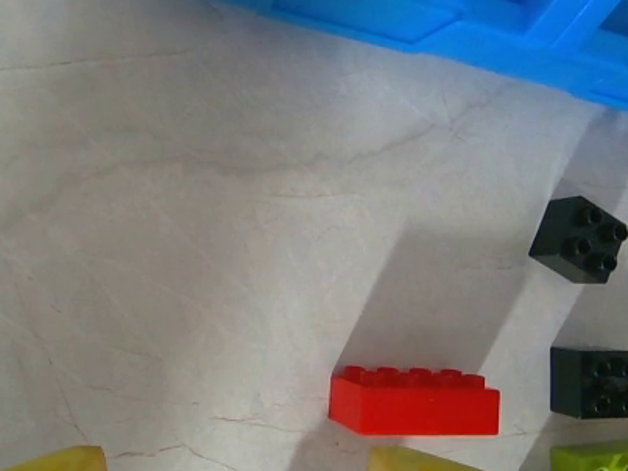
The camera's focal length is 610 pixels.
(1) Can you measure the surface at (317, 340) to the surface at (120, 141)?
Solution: 4.7 inches.
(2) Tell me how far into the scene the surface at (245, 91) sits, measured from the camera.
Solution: 10.5 inches.
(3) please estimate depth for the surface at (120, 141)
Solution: 9.6 inches.
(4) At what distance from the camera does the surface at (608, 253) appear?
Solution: 12.0 inches.
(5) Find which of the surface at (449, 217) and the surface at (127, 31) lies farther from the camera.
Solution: The surface at (449, 217).
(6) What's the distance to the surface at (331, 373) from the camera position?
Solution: 10.7 inches.
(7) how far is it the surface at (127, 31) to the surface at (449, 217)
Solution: 6.6 inches.
